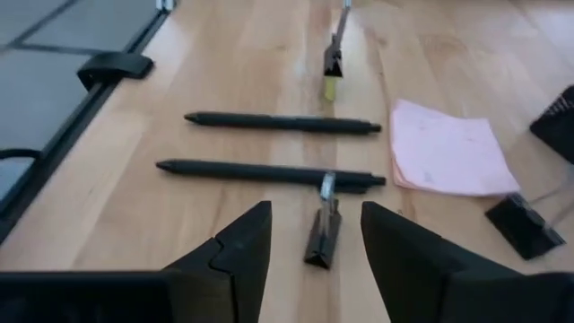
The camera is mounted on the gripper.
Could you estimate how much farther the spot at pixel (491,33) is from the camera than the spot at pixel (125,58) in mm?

64 millimeters

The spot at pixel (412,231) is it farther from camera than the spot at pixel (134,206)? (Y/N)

N

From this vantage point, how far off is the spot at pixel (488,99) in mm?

247 millimeters

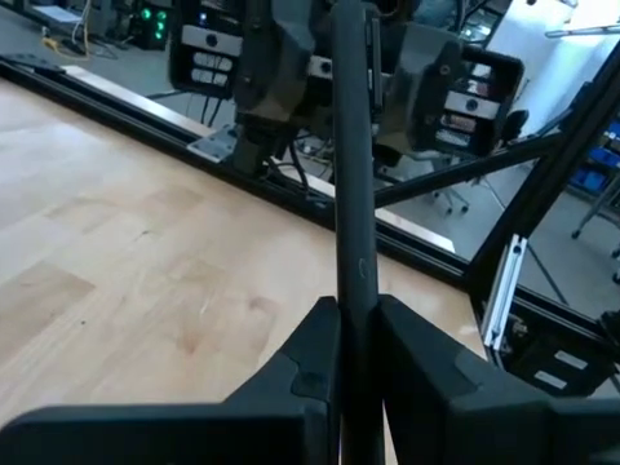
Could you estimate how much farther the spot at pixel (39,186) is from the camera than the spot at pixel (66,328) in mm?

122 millimeters

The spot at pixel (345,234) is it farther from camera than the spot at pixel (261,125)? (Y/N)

N

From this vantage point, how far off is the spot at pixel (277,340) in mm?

355 millimeters

